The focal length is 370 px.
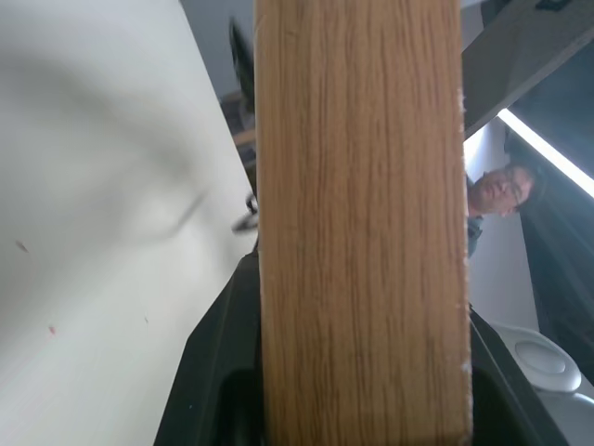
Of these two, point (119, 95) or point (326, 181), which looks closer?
point (326, 181)

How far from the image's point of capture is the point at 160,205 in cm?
28.4

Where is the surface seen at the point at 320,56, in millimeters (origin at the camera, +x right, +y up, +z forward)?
(4, 28, 60)

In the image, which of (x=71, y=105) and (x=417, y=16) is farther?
(x=71, y=105)

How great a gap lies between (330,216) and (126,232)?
0.679 ft

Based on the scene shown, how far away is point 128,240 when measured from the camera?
0.232 metres

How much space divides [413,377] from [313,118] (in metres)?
0.045

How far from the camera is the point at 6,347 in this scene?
5.56 inches

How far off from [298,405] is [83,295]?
16.6cm

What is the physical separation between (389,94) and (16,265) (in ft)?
0.553

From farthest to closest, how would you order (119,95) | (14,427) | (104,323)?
(119,95) → (104,323) → (14,427)

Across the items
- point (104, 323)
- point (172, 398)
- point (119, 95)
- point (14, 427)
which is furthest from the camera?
point (119, 95)

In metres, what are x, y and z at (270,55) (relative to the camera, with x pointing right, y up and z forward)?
(-0.004, 0.028, 0.061)

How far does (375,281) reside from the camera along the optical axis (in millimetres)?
58

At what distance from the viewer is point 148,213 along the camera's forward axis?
26.4 centimetres

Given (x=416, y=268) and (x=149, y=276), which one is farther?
(x=149, y=276)

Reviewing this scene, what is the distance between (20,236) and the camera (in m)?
0.159

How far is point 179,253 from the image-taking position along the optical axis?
292mm

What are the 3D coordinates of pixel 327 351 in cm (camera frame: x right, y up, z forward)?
(0.5, -2.0, 5.9)

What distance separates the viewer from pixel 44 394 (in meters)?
0.151

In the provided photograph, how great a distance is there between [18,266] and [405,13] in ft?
0.574

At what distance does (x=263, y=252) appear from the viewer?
61mm

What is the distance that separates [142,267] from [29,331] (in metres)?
0.089
